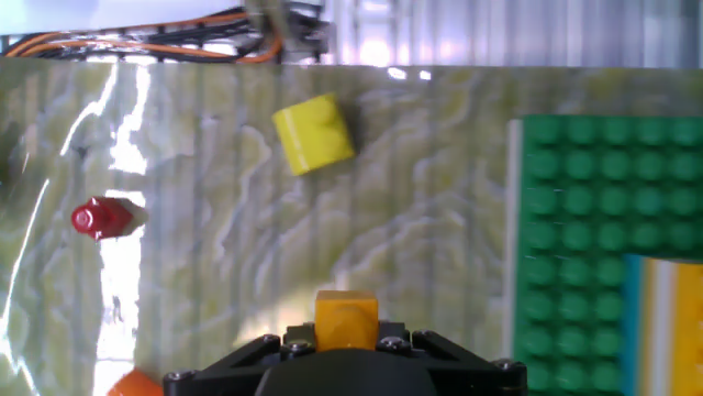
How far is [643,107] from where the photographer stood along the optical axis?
51.2 centimetres

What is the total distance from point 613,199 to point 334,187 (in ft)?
0.86

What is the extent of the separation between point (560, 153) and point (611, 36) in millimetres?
159

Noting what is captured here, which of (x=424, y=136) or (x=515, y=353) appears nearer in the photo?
(x=515, y=353)

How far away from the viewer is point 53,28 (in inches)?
19.98

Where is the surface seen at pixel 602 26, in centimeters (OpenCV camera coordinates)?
(25.6, -17.2, 51.6)

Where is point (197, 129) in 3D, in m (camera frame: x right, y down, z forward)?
(-0.162, -0.066, 0.512)

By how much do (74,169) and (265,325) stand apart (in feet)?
0.82

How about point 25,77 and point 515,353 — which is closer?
point 515,353

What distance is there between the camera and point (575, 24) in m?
0.52

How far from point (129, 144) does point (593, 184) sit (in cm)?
45.4

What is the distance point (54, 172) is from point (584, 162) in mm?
517

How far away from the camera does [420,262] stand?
1.675 feet

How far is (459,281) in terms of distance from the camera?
1.674 feet

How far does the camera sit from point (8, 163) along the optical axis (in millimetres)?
507

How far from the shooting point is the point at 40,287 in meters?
0.51

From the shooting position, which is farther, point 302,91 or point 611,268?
point 302,91

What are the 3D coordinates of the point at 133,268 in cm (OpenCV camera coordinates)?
(-22.6, 7.8, 51.0)

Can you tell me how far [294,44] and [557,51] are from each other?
0.27 m

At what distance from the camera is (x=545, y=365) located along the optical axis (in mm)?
454

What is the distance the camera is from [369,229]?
0.51m
